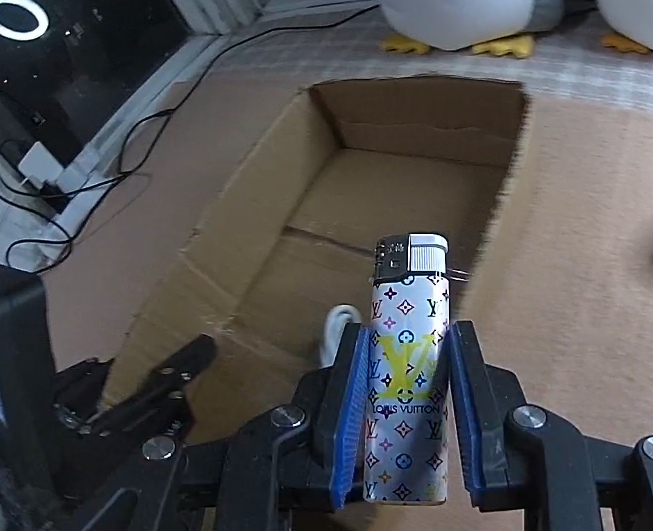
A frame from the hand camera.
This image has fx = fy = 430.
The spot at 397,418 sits 10.8 cm from the camera.
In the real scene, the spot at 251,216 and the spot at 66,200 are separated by 34.2 cm, point to point.
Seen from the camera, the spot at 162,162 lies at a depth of 46.5 cm.
